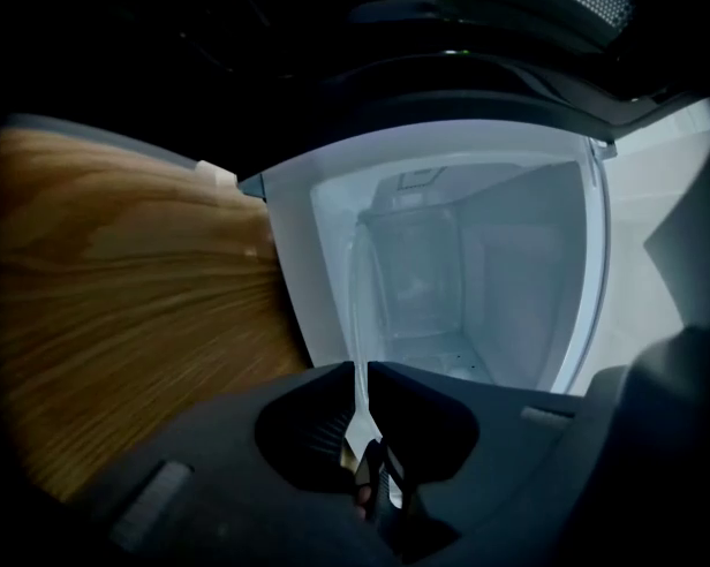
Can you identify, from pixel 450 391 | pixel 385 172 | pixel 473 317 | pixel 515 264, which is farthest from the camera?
pixel 473 317

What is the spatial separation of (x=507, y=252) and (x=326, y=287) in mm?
231

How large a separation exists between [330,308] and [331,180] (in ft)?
0.247

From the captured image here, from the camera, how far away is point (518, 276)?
16.4cm

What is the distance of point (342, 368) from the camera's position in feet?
0.325

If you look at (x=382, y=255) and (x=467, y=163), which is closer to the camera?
(x=467, y=163)

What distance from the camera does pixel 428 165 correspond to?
76 mm

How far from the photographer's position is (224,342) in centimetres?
7.9

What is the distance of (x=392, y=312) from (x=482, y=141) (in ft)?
1.131

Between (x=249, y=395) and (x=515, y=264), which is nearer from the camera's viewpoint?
(x=249, y=395)

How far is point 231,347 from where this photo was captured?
8.3 cm

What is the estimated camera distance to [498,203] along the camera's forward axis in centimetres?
17.1

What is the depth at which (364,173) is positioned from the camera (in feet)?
0.269

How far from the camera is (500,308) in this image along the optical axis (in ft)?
0.688

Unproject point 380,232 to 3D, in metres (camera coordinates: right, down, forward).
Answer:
(0.053, -0.106, 0.346)

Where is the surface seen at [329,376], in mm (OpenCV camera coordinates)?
(-14, 50, 88)

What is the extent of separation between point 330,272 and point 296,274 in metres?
0.021
